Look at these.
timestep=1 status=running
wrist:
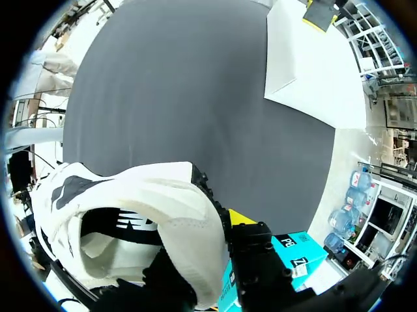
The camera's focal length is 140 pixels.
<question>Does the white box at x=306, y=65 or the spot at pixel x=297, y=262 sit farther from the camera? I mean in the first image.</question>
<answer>white box at x=306, y=65</answer>
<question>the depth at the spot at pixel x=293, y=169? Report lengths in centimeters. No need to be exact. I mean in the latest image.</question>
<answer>35</answer>
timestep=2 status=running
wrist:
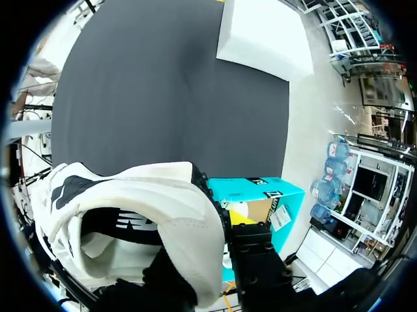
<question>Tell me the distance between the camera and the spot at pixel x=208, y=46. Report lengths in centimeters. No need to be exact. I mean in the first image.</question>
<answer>27</answer>
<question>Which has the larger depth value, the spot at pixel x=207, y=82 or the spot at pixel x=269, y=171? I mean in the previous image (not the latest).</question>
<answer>spot at pixel x=269, y=171</answer>
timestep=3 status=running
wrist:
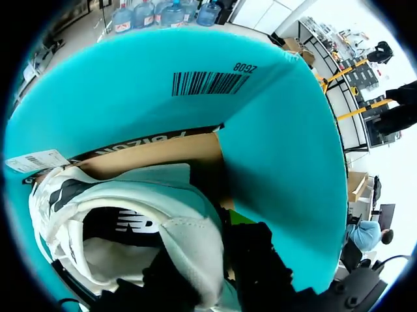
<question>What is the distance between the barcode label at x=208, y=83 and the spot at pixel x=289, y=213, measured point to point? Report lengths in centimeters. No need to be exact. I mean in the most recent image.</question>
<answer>10</answer>
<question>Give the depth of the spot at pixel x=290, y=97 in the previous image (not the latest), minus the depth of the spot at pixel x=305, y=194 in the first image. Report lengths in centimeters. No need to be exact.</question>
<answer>98</answer>
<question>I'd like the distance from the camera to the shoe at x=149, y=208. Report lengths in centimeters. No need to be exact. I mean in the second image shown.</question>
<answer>6</answer>
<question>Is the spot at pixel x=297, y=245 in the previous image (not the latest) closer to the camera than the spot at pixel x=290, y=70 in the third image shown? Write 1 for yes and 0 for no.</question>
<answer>0</answer>
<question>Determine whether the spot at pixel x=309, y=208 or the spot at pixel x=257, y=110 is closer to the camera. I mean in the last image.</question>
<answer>spot at pixel x=309, y=208</answer>
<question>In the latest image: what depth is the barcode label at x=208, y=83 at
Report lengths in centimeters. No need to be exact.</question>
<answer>7</answer>
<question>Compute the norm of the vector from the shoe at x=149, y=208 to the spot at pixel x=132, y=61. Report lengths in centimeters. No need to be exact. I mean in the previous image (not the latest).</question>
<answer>46</answer>
